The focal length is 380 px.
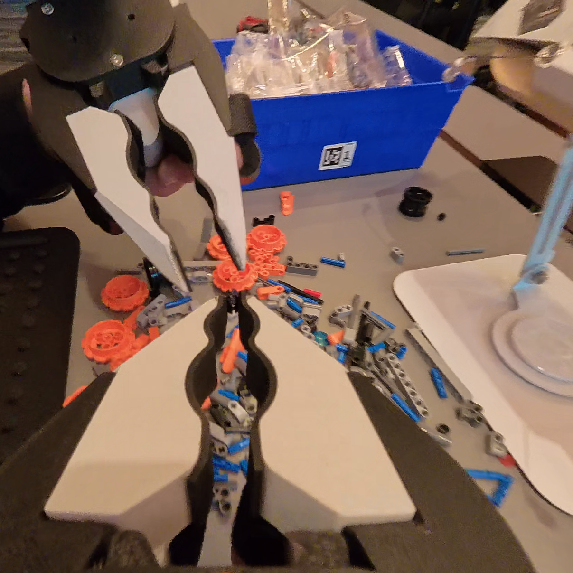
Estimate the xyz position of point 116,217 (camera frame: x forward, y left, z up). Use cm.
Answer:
(18.2, 8.4, 3.3)

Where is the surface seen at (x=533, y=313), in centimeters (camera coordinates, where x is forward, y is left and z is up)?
(35.8, -20.4, -2.7)

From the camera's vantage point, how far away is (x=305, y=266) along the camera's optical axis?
371 mm

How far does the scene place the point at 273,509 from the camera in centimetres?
6.8

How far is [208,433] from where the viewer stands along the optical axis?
7.4cm

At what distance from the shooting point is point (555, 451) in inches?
10.47

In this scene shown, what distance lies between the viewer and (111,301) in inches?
11.94

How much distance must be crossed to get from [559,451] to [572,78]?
8.67 inches

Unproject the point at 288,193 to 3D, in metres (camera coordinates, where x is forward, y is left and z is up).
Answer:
(0.464, 0.003, 0.102)

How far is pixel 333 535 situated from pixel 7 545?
0.050 meters

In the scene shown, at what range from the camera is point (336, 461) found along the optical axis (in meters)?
0.071

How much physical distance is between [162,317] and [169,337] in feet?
0.717

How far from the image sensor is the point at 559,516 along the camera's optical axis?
23.8 cm

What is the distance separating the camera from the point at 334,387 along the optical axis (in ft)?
0.296

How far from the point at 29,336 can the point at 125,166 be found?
0.163 metres

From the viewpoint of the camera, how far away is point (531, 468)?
255mm

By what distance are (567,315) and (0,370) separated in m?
0.448

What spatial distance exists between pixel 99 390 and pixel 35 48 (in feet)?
0.621
